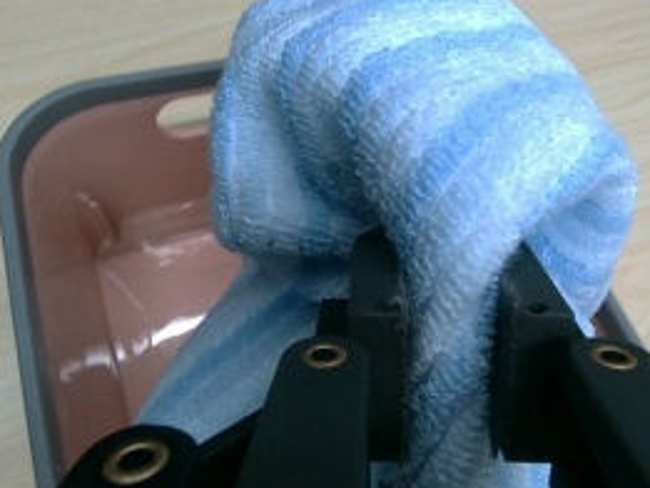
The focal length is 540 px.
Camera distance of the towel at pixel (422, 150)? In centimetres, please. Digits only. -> 8.5
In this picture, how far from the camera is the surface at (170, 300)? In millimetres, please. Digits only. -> 276
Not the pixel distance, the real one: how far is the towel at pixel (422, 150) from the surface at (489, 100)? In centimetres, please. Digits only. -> 1.6
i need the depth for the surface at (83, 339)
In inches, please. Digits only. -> 9.0
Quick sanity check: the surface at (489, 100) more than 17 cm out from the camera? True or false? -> false
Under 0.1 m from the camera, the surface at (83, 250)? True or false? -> false
